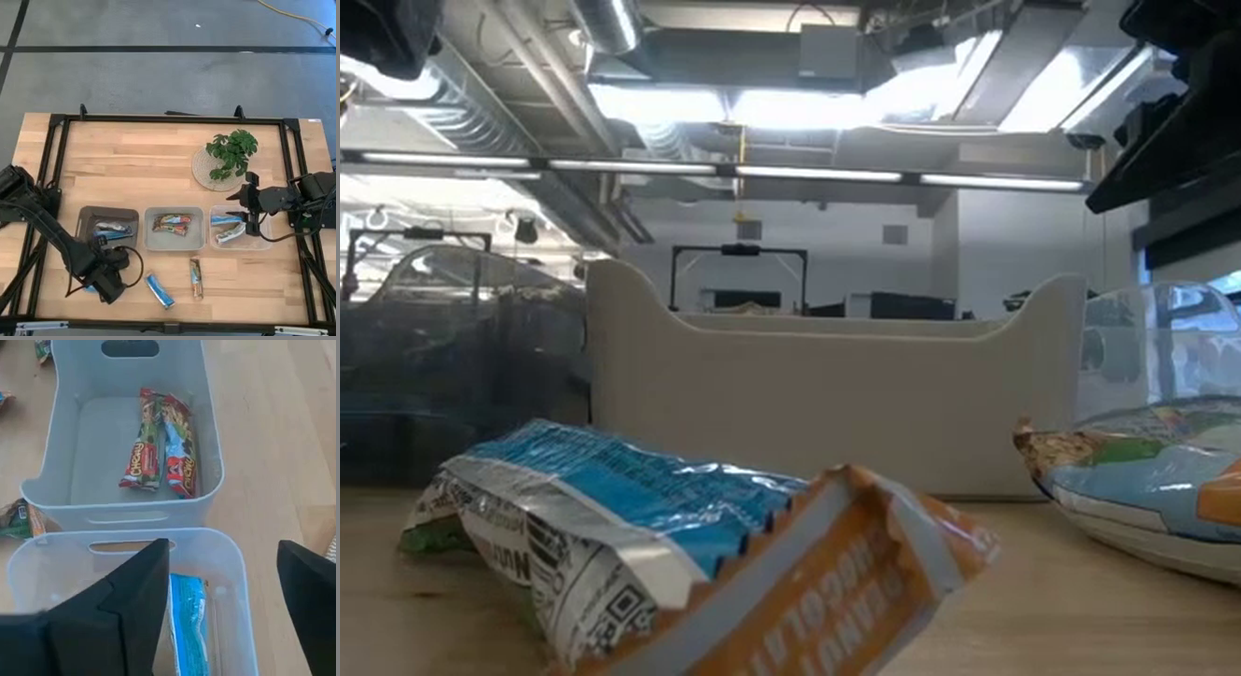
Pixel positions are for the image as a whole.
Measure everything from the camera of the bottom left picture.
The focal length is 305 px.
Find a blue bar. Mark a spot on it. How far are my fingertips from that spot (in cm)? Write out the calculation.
Where the fingertips would meet: at (228, 559), depth ≈ 10.9 cm
Blue bar: at (189, 620), depth ≈ 21.9 cm
Forward = object depth − fingertip depth = 21.9 − 10.9 = 11.0 cm
Right of the fingertips ≈ -1.8 cm
Down from the fingertips ≈ 6.3 cm
Total distance = √(forward² + right² + down²) = √(11.0² + (-1.8)² + 6.3²) = 12.8 cm
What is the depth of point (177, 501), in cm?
19.8
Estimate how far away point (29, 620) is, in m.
0.04
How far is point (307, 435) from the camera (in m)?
0.34
